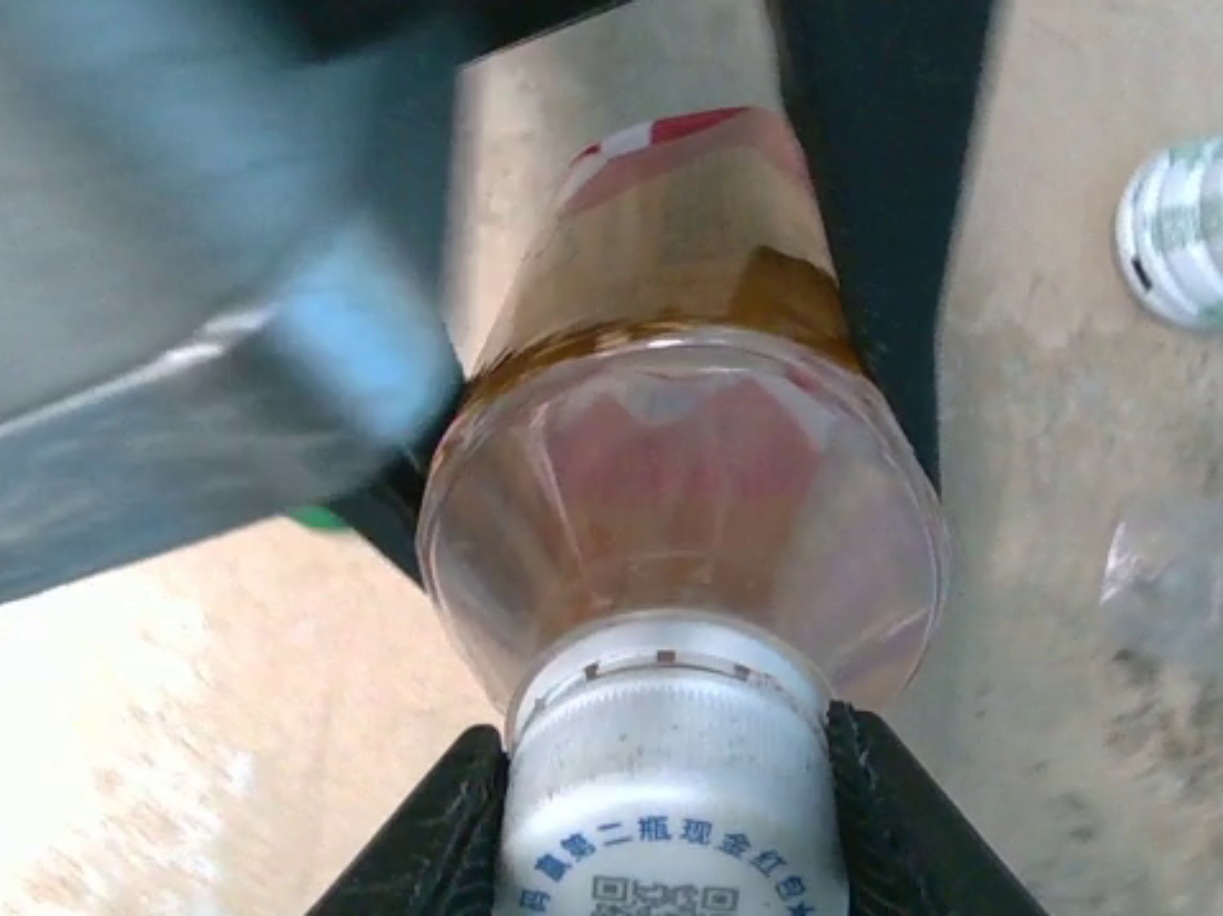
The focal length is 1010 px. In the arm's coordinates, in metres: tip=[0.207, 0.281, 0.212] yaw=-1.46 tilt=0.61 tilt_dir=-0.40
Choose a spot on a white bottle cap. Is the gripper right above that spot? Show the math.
White bottle cap: pixel (671, 871)
Where the gripper would land: (673, 770)
Gap right in the picture ≈ -0.005 m
Gap up in the picture ≈ -0.002 m
Picture right, in the arm's axes = (cos(yaw), sin(yaw)) = (cos(-1.46), sin(-1.46)) = (0.111, -0.994)
Picture up, in the arm's axes = (-sin(yaw), cos(yaw)) = (0.994, 0.111)
Move = gap right × picture right + gap up × picture up = -0.005 × (0.111, -0.994) + (-0.002) × (0.994, 0.111) = (-0.003, 0.005) m
New position = tip + move = (0.207, 0.281) + (-0.003, 0.005) = (0.204, 0.286) m
Distance to move = √((-0.003)² + 0.005²) = 0.006 m
Lined up (within 0.02 m)? 0.006 < 0.02, so yes
